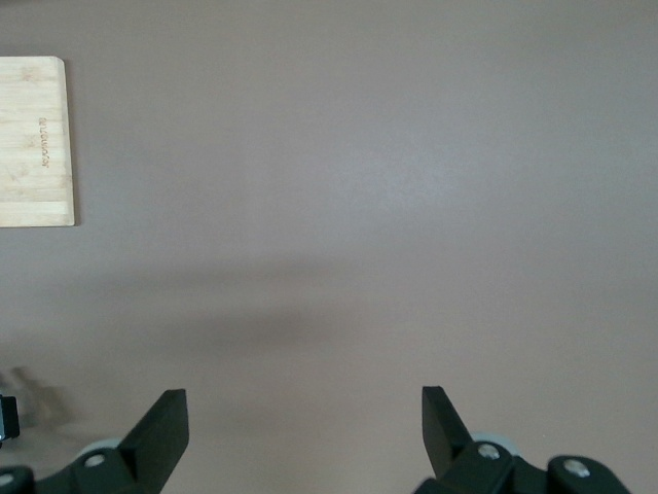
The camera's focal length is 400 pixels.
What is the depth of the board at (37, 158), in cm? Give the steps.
Real size ≈ 23.8 cm
Opposite edges: (37, 57), (37, 225)
Size in the image = 225 - 57 = 168 px
Depth = focal length · real size / size in the image = 400 · 23.8 / 168 = 56.7 cm
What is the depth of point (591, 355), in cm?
59.4
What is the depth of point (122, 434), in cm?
61.3
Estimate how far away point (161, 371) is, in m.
0.605
